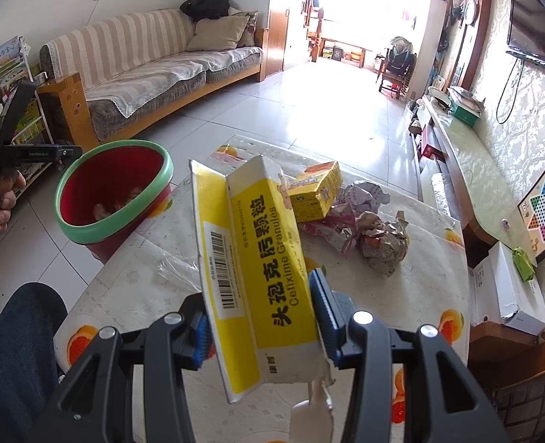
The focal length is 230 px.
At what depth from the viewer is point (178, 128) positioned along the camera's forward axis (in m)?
1.313

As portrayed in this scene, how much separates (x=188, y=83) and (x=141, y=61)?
1.962ft

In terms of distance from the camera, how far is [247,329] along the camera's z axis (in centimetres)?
9.7

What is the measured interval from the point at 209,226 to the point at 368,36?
16.125ft

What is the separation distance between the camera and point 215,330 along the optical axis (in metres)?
0.082

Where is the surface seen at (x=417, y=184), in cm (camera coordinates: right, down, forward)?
(85.8, -21.0, 115.5)

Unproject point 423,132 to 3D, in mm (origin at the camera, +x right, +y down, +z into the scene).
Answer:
(975, -563, 1177)

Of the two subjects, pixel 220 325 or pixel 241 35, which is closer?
pixel 220 325

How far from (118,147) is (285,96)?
69.49 inches

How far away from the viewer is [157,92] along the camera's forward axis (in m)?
0.980

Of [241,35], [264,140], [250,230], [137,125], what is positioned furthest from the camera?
[241,35]

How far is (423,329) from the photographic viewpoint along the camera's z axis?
0.067 m

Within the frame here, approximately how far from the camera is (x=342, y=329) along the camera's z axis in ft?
0.249

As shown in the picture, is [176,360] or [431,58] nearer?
[176,360]

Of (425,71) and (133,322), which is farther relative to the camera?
(425,71)

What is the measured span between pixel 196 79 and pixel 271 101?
0.692 meters

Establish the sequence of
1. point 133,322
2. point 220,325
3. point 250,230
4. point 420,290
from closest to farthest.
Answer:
1. point 220,325
2. point 250,230
3. point 133,322
4. point 420,290

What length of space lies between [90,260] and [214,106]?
1.372m

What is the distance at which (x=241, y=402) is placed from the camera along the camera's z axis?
17.8cm

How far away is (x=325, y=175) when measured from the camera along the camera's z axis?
0.296 metres

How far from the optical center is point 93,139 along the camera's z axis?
2.588 feet

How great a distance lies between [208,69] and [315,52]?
2.787 meters

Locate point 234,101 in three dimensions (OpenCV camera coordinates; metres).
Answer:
(-0.302, -0.961, 1.655)
